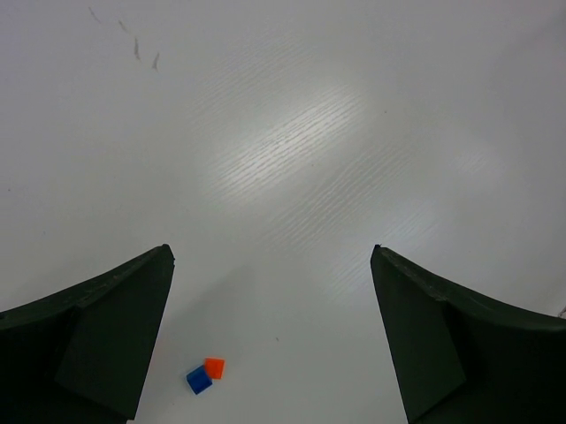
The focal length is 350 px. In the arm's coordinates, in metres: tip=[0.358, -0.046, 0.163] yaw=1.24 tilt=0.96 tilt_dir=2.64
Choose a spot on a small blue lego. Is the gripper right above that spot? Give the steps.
Small blue lego: pixel (199, 380)
Where the gripper would land: (234, 246)
Offset right in the image ≈ -0.029 m
Offset up in the image ≈ -0.110 m
Image right, in the arm's axes = (cos(yaw), sin(yaw)) = (cos(1.24), sin(1.24)) = (0.325, 0.946)
Image up, in the arm's axes = (-sin(yaw), cos(yaw)) = (-0.946, 0.325)
Move = offset right × image right + offset up × image up = -0.029 × (0.325, 0.946) + (-0.110) × (-0.946, 0.325) = (0.095, -0.063) m
Target = tip + move = (0.358, -0.046) + (0.095, -0.063) = (0.453, -0.109) m
Distance to move = √(0.095² + (-0.063)²) = 0.114 m
Lined up (within 0.02 m)? 0.114 ≥ 0.02, so no
